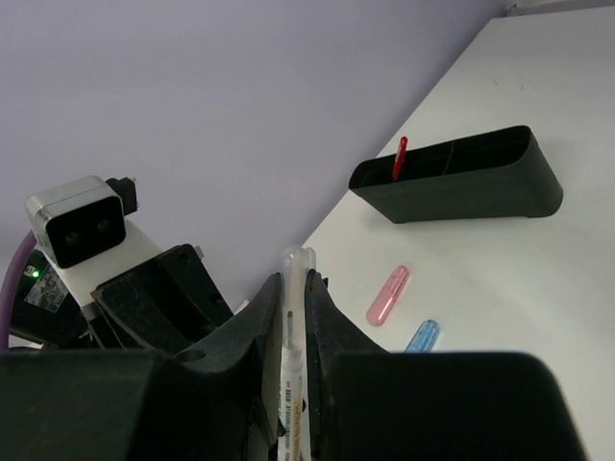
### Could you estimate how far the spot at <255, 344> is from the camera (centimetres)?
Roughly 8 centimetres from the viewpoint.

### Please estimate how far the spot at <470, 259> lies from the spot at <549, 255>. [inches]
Roughly 3 inches.

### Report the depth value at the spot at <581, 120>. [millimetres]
435 millimetres from the camera.

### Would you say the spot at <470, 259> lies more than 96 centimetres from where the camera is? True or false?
false

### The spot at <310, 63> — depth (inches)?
Estimated at 24 inches.

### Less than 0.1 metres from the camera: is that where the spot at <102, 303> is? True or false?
false

